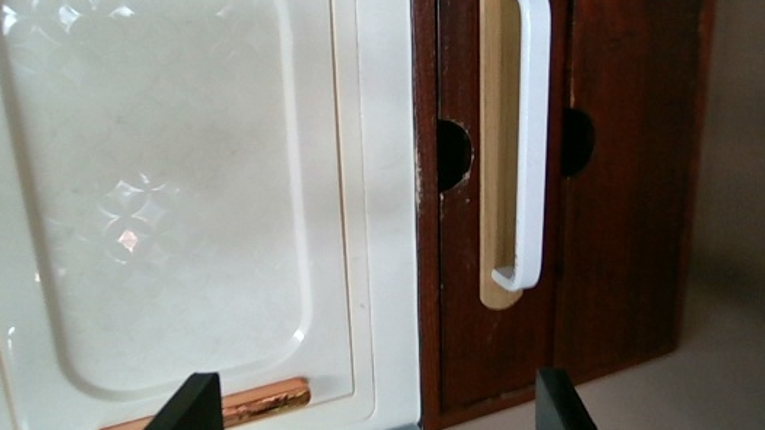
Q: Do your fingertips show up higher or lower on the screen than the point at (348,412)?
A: higher
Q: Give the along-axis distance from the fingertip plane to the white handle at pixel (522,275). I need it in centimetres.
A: around 14.2 cm
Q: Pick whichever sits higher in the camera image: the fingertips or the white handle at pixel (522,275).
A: the white handle at pixel (522,275)
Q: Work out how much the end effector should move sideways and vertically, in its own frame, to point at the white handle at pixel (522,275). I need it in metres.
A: right: 0.071 m, down: 0.027 m
